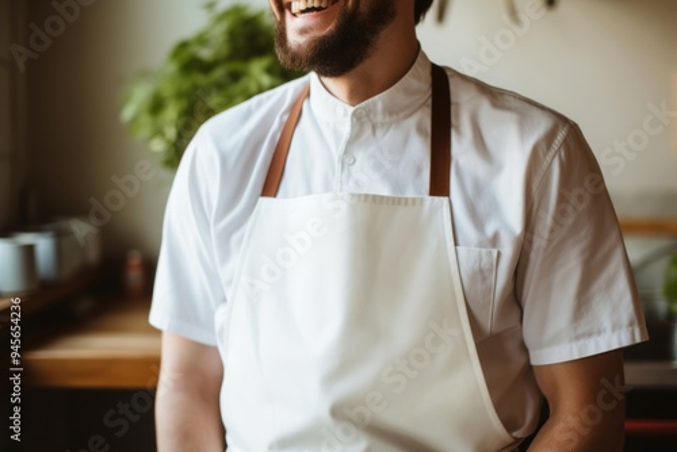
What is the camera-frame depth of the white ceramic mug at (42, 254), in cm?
194.6
